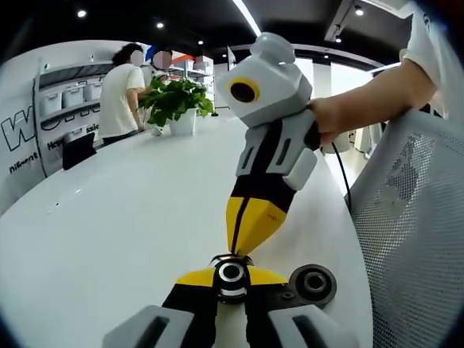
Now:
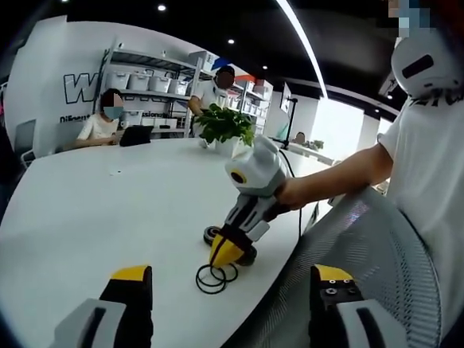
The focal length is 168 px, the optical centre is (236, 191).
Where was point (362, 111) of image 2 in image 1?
[310, 60]
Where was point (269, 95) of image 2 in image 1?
[211, 69]
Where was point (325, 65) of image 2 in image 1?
[265, 24]
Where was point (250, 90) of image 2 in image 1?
[190, 69]
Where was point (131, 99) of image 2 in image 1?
[72, 119]
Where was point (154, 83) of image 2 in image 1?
[89, 92]
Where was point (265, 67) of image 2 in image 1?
[201, 42]
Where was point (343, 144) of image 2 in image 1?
hidden
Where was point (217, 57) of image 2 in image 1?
[149, 47]
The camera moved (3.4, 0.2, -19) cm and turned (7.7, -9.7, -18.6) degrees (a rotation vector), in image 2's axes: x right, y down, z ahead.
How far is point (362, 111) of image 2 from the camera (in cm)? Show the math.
Match in image 1: (310, 60)
Lens distortion: too large to triangulate
Estimated depth: about 403.2 cm
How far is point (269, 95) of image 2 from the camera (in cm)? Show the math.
Match in image 1: (211, 69)
Lens distortion: too large to triangulate
Estimated depth: about 454.7 cm
